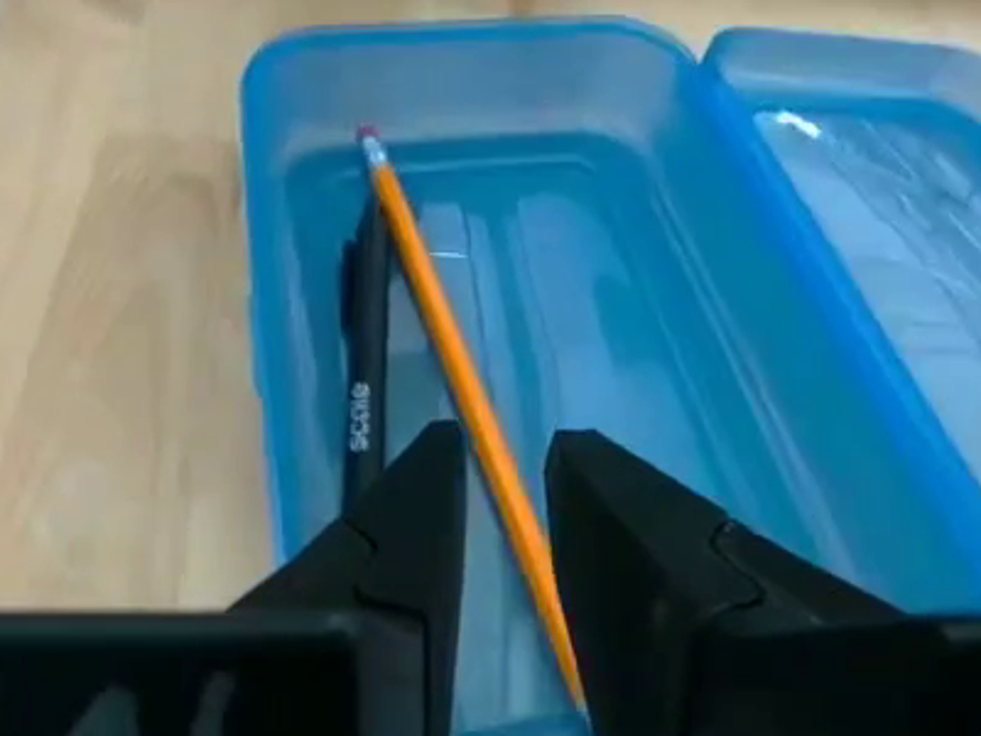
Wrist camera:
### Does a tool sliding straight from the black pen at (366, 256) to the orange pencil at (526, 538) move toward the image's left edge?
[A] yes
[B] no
B

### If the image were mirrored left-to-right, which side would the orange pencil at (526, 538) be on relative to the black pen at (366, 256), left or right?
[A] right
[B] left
B

